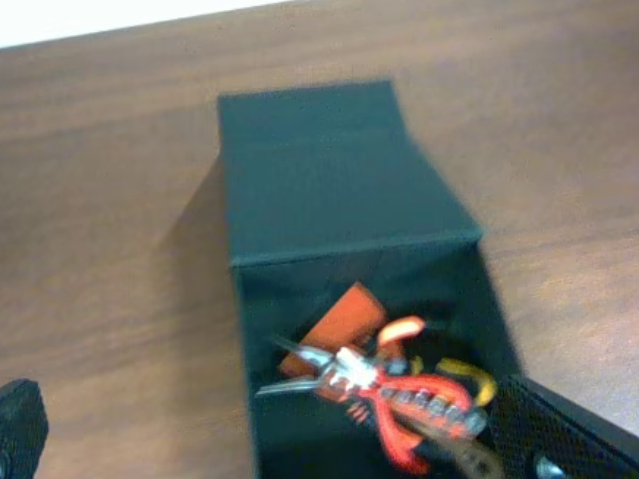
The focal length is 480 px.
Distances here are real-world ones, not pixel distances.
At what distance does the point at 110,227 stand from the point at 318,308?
0.717 feet

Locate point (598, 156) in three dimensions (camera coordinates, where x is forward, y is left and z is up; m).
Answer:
(0.537, -0.297, 0.090)

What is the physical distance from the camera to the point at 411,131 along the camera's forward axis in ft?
1.75

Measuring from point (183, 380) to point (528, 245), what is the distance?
1.139 feet

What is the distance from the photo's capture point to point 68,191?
18.36 inches

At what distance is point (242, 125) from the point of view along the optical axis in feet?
1.70

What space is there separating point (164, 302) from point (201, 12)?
38.8 cm

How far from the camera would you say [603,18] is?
25.03 inches

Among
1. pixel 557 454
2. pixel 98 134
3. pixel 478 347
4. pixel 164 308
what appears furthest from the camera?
pixel 98 134

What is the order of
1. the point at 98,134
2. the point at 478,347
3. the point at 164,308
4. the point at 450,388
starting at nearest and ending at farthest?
the point at 450,388 < the point at 478,347 < the point at 164,308 < the point at 98,134

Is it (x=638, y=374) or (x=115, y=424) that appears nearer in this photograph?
(x=115, y=424)

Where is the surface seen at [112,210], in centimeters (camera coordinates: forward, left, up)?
(46.0, 20.9, 3.0)

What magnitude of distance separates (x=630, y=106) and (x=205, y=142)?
482 millimetres

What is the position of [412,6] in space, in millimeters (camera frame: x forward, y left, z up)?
(623, -118, 301)

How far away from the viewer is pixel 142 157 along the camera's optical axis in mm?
491

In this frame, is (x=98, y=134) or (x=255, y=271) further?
(x=98, y=134)

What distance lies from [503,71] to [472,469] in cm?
44.1

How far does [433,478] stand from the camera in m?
0.38

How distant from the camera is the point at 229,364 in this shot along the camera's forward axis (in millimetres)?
407

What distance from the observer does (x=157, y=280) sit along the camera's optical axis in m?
0.43

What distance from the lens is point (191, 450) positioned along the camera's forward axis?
374 millimetres

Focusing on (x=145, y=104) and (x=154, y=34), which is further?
(x=154, y=34)

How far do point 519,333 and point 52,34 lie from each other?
622mm
